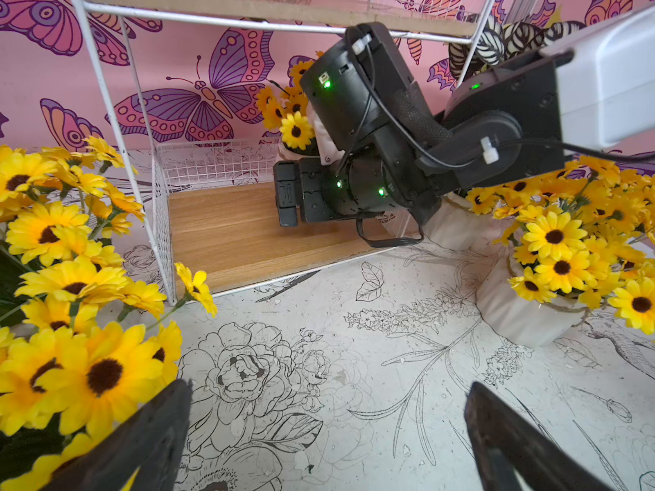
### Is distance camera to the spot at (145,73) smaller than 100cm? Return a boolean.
true

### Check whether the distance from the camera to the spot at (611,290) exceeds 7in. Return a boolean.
true

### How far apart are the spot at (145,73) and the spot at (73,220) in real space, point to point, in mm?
422mm

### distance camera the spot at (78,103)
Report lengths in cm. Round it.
46cm

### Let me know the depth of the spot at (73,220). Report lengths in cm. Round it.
17cm

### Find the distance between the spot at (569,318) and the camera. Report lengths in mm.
276mm

